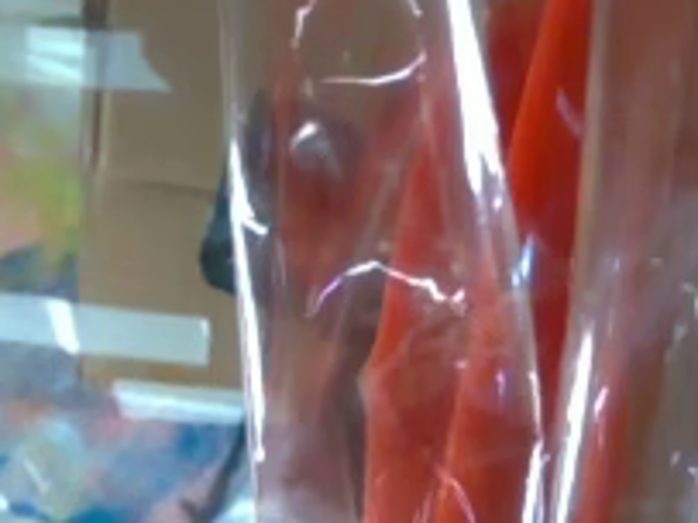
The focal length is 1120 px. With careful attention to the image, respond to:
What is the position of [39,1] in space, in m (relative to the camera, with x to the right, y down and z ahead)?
(-0.259, -0.219, 0.987)

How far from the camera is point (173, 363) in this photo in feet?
3.584

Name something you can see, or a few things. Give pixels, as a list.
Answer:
- red dustpan [500,469]

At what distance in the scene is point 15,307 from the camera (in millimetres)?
1089

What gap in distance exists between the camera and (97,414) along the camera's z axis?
1121 mm

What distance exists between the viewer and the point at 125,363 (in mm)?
1098

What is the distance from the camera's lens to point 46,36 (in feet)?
3.270

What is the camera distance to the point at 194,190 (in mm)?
1030

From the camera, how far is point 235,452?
3.673 ft

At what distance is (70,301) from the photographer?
1.081 meters
